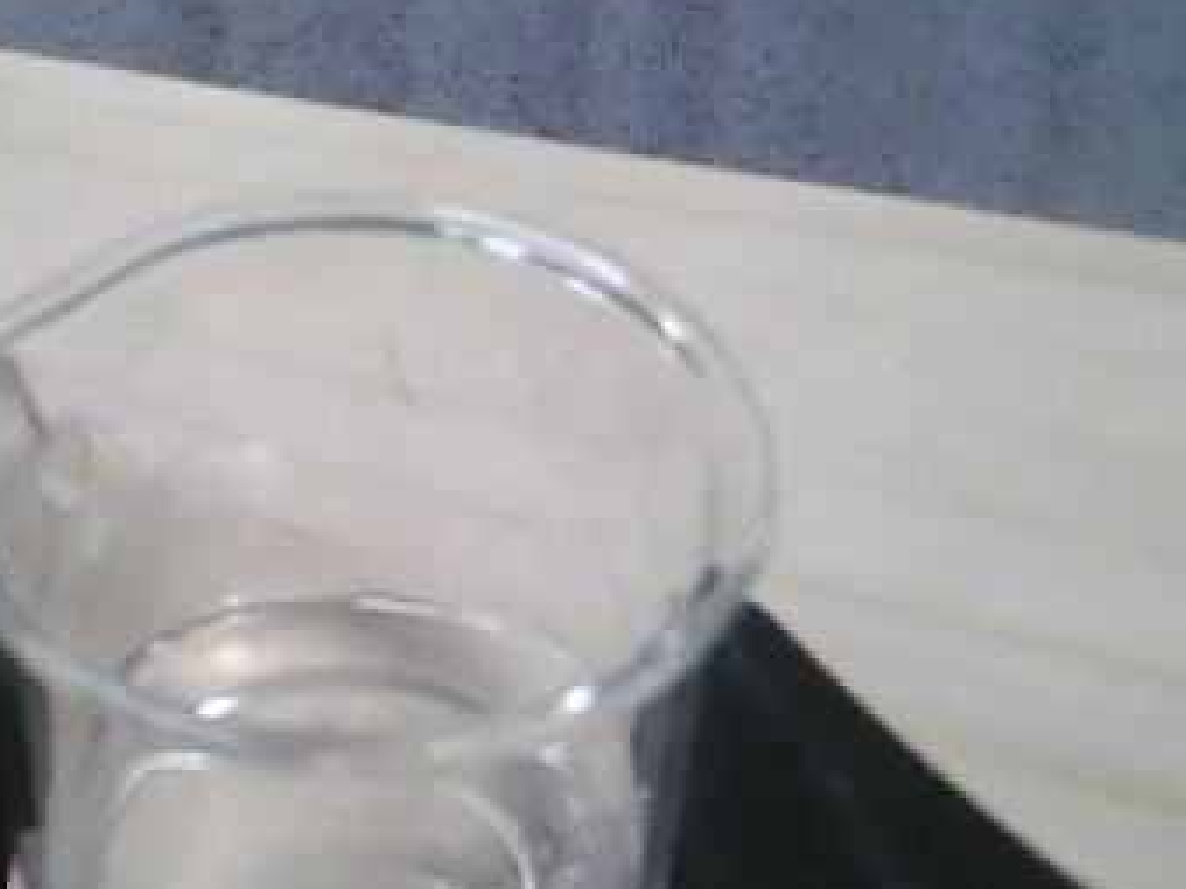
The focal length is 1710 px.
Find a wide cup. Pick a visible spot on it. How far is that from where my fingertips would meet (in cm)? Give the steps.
Where the fingertips would meet: at (372, 722), depth ≈ 11.7 cm
Wide cup: at (362, 512), depth ≈ 13.4 cm
Forward = object depth − fingertip depth = 13.4 − 11.7 = 1.7 cm
Right of the fingertips ≈ -0.1 cm
Down from the fingertips ≈ -1.2 cm
Straight-line distance = √(forward² + right² + down²) = √(1.7² + (-0.1)² + (-1.2)²) = 2.1 cm
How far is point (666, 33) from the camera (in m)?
0.39
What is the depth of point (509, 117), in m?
0.36
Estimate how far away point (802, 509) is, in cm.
21.3
